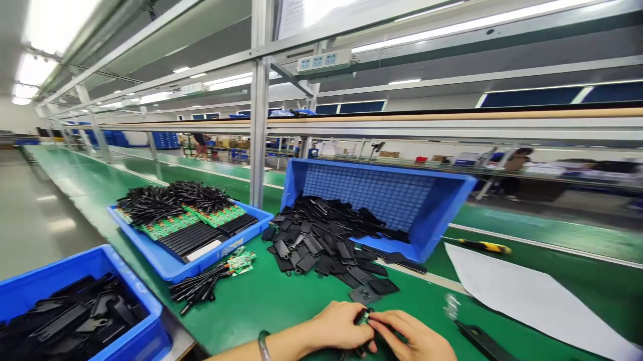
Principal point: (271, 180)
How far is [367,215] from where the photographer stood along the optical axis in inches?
26.36

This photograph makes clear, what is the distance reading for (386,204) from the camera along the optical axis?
62.1 centimetres

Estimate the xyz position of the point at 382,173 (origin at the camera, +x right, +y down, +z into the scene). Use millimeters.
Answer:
(413, -36, 593)

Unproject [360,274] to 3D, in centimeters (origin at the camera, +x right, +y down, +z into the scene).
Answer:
(23.2, 32.3, 41.5)

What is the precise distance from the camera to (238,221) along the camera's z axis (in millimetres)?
601

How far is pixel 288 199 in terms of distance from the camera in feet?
2.181

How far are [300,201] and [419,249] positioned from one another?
16.51 inches

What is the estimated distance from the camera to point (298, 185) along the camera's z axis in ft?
2.337

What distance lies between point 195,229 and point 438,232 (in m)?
0.727

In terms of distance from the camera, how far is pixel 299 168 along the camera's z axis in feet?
2.173

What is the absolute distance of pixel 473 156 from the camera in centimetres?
305.7

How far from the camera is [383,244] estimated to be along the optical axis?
532 mm

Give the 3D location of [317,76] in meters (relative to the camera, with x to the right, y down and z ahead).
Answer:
(0.169, -0.514, 0.584)

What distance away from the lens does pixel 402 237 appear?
1.879 feet

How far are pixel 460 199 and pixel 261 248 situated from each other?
55.0 cm

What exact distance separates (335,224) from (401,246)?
22.0 centimetres

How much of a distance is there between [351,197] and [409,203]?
0.621ft
